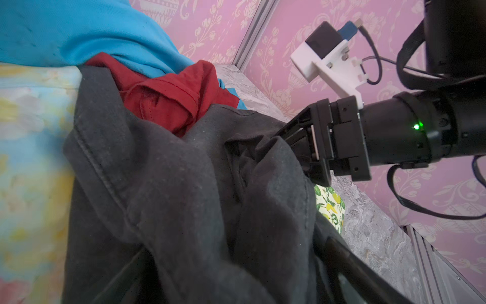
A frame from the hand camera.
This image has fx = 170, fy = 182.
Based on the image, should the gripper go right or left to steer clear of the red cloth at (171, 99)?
Right
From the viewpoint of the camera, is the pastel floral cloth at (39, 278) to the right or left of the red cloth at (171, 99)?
Left
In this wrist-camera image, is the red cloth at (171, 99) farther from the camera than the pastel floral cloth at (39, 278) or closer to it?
Farther
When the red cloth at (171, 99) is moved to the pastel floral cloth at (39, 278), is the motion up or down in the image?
Down
